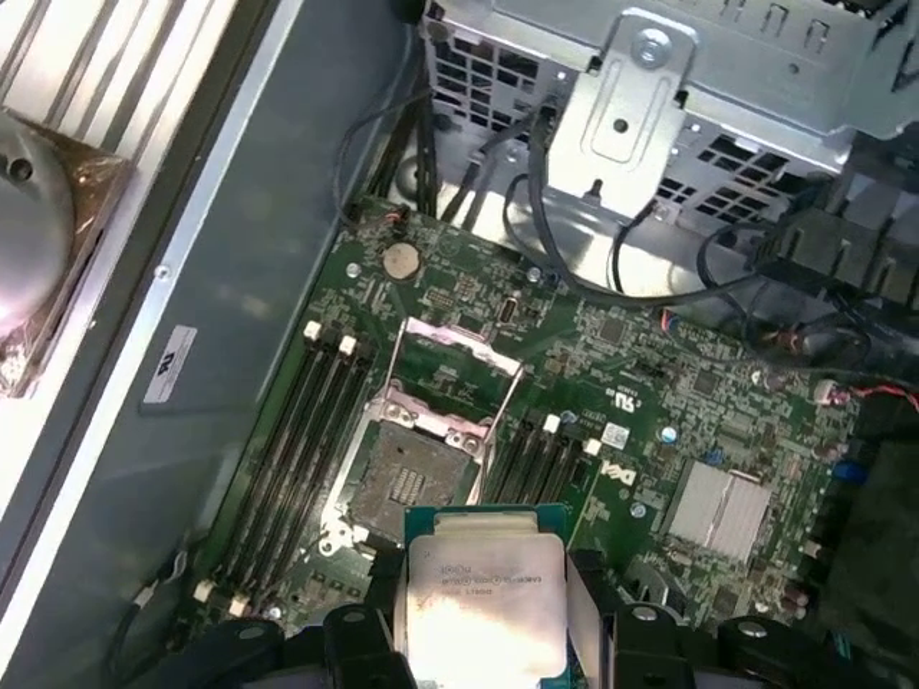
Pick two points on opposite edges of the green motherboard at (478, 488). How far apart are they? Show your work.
Physical size ~ 30.7 cm
Opposite edges: (266, 403), (795, 616)
Apparent size = sqrt((795 - 266)**2 + (616 - 403)**2) = 570 px
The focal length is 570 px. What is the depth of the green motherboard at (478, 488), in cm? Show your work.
Distance from the camera = focal length * physical size / apparent size = 570 * 30.7 / 570 = 30.7 cm
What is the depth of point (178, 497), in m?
0.263
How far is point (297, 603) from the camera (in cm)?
30.7
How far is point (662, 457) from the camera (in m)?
0.308
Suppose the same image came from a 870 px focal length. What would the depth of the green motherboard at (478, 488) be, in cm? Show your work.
Distance from the camera = focal length * physical size / apparent size = 870 * 30.7 / 570 = 46.9 cm
